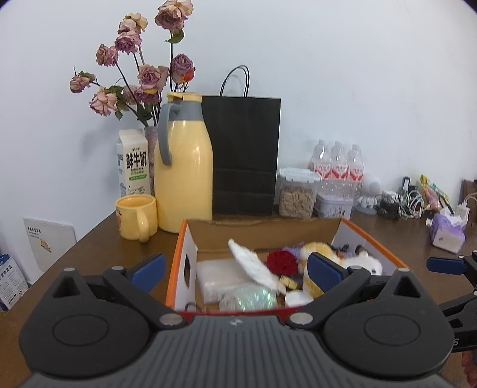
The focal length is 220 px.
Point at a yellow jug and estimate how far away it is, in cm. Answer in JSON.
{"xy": [182, 151], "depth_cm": 44.3}
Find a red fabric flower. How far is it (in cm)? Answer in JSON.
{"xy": [280, 261], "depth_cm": 33.4}
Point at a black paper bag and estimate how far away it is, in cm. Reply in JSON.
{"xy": [242, 126], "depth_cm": 56.9}
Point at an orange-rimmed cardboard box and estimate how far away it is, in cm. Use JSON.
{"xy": [202, 240], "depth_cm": 41.3}
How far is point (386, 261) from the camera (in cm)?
29.2
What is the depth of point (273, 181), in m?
0.602
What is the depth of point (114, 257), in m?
0.374
